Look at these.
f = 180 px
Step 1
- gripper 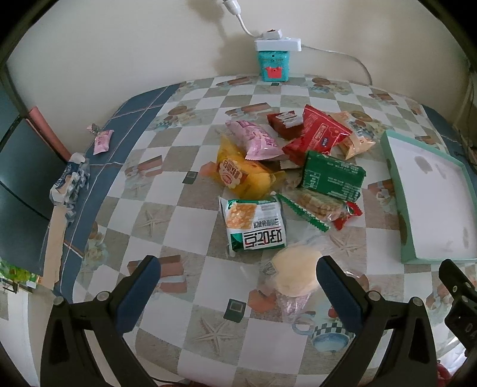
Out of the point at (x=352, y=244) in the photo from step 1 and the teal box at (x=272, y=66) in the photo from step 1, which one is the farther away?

The teal box at (x=272, y=66) in the photo from step 1.

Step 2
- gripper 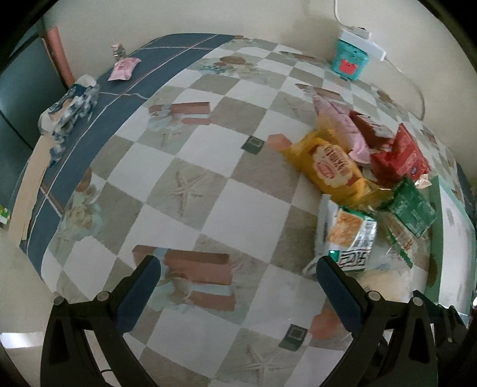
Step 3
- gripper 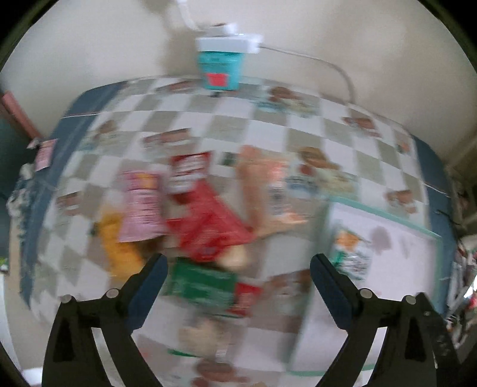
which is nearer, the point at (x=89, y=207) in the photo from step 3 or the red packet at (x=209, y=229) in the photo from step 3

The red packet at (x=209, y=229) in the photo from step 3.

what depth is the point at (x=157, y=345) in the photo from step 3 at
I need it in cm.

16.8 centimetres.

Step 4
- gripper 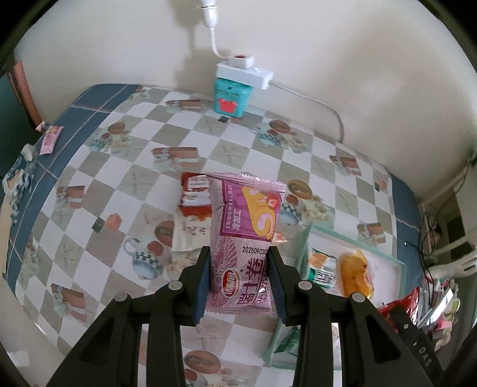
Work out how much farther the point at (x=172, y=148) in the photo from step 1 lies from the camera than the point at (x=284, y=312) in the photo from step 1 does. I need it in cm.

15.7 centimetres.

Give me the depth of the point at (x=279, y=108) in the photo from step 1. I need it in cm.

33.1 centimetres.

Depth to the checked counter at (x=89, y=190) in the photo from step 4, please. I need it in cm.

26.1 centimetres.

